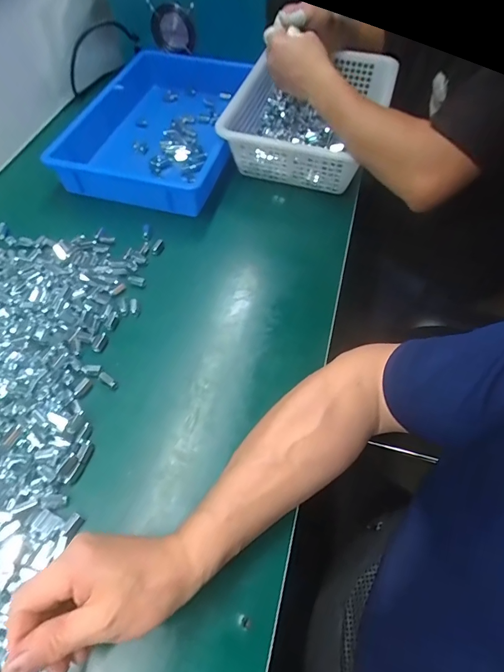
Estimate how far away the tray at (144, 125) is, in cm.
65.0
